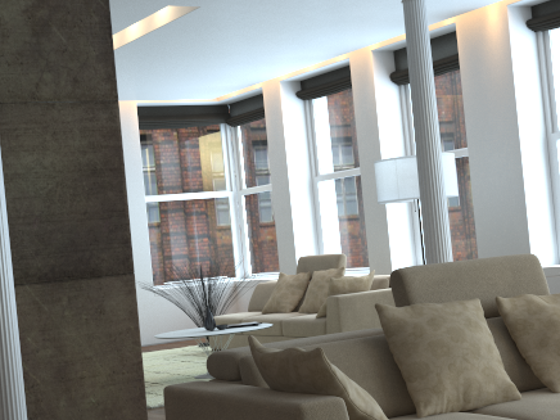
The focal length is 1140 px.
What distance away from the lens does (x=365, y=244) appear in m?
12.7

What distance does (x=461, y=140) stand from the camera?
37.0ft

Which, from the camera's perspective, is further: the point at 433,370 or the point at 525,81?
the point at 525,81

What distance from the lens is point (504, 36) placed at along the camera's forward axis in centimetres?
1015

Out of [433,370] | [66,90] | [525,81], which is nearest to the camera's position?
[433,370]

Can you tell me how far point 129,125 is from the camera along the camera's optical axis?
14.0m

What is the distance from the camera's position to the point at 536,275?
5.04 metres

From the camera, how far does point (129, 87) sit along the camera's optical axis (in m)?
12.8

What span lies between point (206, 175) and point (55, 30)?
8.53 metres

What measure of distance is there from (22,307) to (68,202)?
0.65m

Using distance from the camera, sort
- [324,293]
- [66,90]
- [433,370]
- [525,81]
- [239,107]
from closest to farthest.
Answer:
[433,370]
[66,90]
[525,81]
[324,293]
[239,107]

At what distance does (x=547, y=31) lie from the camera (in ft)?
33.4

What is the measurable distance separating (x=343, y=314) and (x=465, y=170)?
2.15m

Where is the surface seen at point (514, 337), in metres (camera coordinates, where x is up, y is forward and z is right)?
(-0.53, 4.74, 0.97)

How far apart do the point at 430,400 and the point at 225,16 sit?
5.68 m

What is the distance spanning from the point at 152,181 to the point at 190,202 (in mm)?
586

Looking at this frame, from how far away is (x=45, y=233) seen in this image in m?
6.33

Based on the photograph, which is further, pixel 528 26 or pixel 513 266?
pixel 528 26

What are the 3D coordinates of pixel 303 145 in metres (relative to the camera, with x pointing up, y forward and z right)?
(0.76, 13.52, 0.28)

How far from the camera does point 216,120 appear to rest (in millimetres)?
14908

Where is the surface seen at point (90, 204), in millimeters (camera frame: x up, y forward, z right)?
(29, 6485, -1080)

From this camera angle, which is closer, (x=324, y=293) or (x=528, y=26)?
(x=528, y=26)

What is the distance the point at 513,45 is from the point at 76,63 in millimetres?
4862
